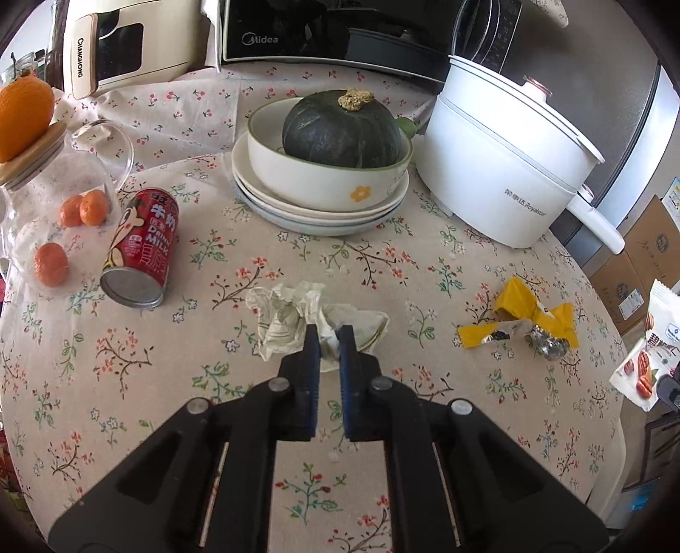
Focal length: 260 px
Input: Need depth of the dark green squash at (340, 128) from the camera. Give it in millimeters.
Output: about 168 mm
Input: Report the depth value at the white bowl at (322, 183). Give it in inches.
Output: about 7.1 in
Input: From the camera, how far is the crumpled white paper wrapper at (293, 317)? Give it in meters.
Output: about 0.143 m
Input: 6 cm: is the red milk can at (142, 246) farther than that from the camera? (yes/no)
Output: yes
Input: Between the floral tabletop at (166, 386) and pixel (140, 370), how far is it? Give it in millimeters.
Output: about 23 mm
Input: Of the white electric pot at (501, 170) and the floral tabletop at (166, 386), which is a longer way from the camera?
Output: the white electric pot
